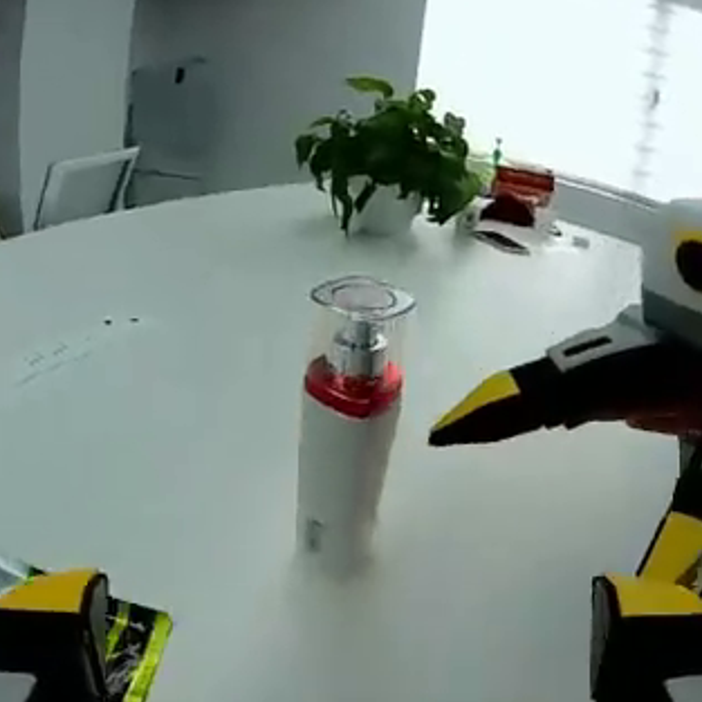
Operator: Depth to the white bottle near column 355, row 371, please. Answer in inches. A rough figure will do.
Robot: Approximately 8 in.
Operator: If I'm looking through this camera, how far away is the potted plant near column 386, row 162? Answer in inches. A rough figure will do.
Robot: Approximately 33 in.
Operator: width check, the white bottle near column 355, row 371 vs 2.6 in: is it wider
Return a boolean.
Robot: False
